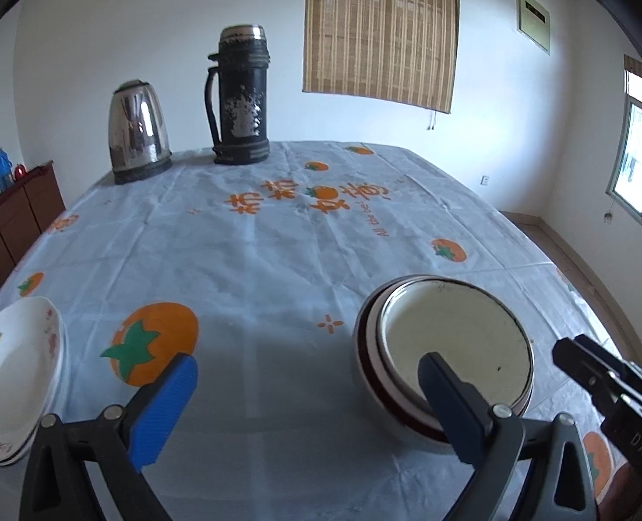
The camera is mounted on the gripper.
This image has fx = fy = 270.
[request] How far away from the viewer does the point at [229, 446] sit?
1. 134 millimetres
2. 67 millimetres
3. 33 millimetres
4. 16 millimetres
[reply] 1.
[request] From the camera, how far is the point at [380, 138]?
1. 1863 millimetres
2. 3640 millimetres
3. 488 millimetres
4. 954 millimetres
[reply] 1.
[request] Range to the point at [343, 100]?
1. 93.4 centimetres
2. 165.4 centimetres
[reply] 2.
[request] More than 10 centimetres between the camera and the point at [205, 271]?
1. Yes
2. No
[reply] 1.
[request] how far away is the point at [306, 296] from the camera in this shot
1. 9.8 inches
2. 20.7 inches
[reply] 1.
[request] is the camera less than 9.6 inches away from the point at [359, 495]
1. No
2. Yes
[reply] 2.
